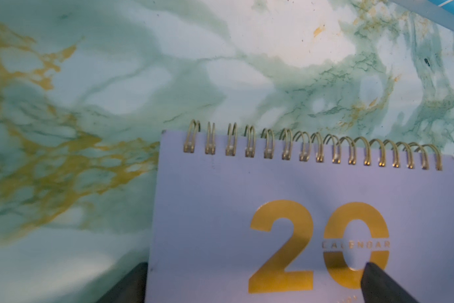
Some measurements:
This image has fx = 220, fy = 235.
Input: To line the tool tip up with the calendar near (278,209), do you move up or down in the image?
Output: up
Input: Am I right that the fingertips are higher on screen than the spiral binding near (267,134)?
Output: no
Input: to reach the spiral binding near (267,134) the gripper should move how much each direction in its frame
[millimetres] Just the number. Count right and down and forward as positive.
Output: (8, -42, 46)
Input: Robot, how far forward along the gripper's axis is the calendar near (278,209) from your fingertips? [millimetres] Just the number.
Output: 20
